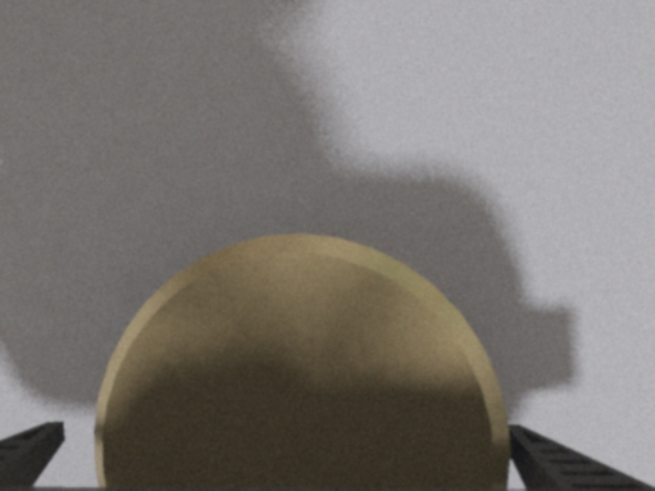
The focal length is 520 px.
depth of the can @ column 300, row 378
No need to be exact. roughly 10 cm
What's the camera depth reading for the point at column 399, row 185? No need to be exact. roughly 14 cm
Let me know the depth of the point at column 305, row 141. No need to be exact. roughly 14 cm
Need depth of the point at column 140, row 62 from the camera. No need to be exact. roughly 15 cm
